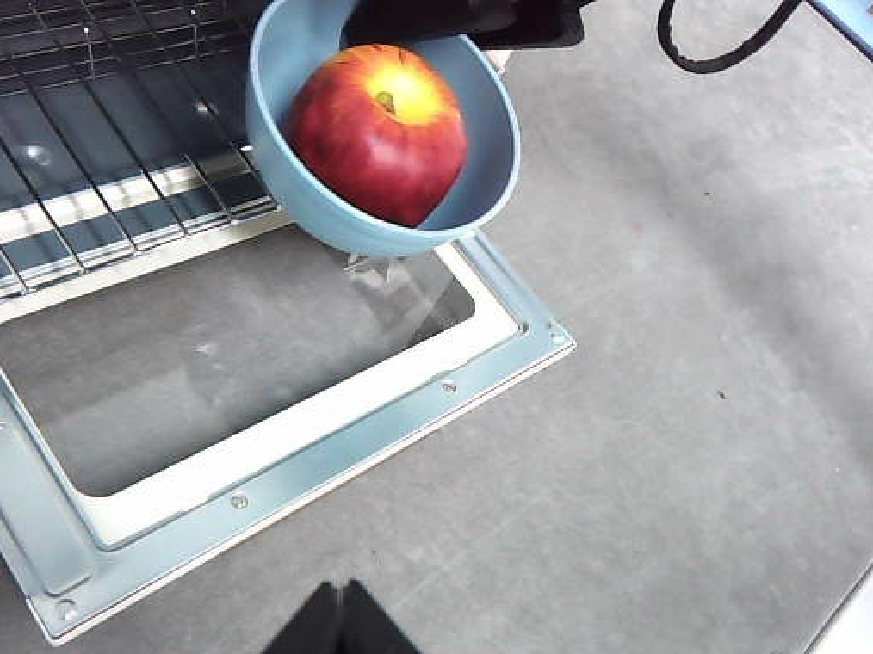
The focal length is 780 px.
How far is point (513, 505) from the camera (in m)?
0.408
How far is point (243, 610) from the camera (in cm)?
33.9
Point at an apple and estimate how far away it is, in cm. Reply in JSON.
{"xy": [376, 119], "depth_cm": 32.0}
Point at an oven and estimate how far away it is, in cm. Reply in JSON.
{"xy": [143, 369], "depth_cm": 38.0}
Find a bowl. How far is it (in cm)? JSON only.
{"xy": [297, 35], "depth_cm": 34.2}
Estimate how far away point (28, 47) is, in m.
0.412
